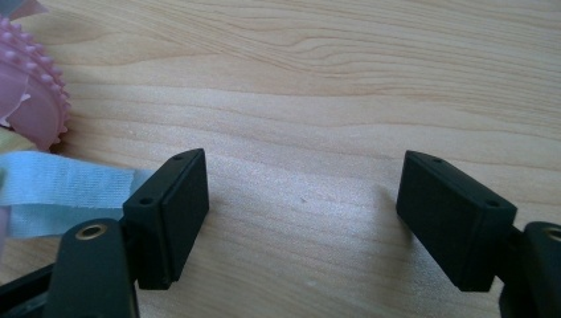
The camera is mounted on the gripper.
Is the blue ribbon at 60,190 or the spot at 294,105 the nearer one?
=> Closer: the blue ribbon at 60,190
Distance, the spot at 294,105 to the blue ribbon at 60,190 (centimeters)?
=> roughly 8.7 centimeters
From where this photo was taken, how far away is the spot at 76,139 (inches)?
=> Close to 4.6 inches.
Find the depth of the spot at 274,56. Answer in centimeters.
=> The camera is 13.9 centimeters from the spot at 274,56.
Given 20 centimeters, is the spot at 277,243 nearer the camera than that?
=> Yes.
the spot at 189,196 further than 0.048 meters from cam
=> Yes.
